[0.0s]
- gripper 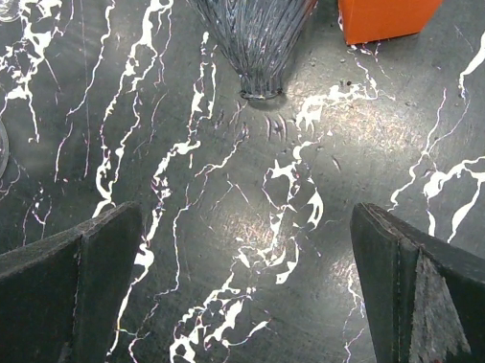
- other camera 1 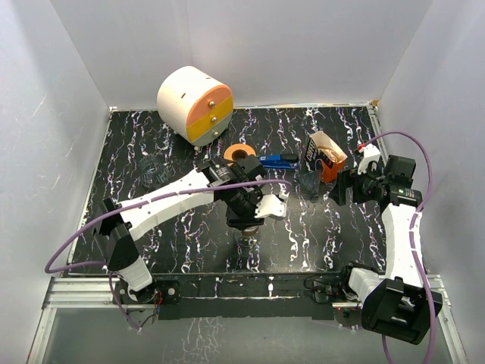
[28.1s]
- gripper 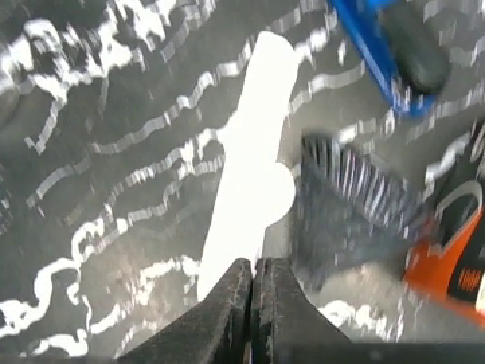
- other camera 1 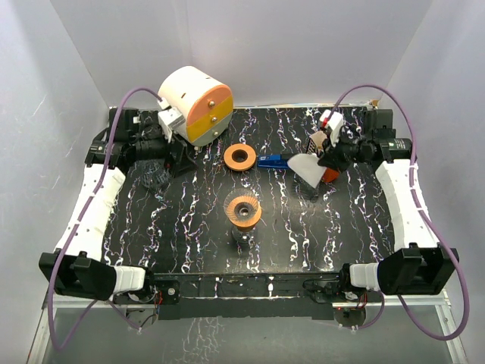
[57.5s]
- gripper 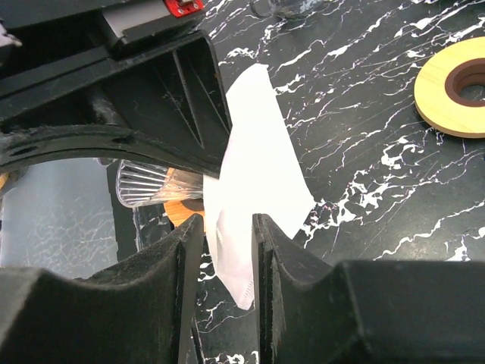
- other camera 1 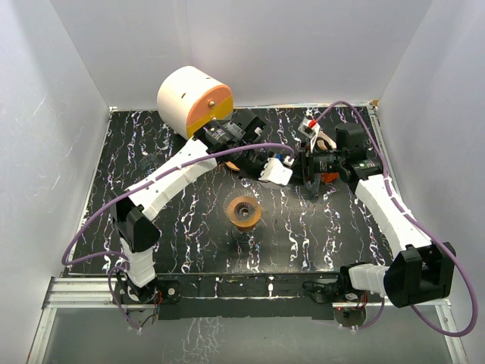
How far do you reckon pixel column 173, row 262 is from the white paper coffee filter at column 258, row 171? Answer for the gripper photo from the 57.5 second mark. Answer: Around 3.9 inches
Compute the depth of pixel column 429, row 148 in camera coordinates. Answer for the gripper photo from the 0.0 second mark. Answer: Around 10.5 inches
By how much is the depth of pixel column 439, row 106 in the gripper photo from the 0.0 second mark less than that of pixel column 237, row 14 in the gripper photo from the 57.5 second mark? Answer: 12.5 inches
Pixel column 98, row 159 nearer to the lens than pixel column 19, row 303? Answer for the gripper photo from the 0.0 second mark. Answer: No
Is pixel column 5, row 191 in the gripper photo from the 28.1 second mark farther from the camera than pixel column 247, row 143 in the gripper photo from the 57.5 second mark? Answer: Yes
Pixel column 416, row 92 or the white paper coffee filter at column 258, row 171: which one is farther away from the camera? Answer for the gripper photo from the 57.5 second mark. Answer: Pixel column 416, row 92
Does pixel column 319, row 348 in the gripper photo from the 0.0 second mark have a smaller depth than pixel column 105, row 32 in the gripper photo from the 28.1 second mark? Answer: Yes
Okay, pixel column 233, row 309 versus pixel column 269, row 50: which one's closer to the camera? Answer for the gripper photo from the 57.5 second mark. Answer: Pixel column 233, row 309
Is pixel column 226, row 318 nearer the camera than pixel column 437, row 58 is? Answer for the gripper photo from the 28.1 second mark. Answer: Yes
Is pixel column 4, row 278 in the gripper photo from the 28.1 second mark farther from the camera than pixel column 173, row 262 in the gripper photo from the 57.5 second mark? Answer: Yes
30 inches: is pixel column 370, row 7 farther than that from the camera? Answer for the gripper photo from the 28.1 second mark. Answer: No
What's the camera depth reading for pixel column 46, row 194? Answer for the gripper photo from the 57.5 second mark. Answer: Around 27.2 inches
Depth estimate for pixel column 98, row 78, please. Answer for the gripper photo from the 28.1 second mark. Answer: Around 15.3 inches
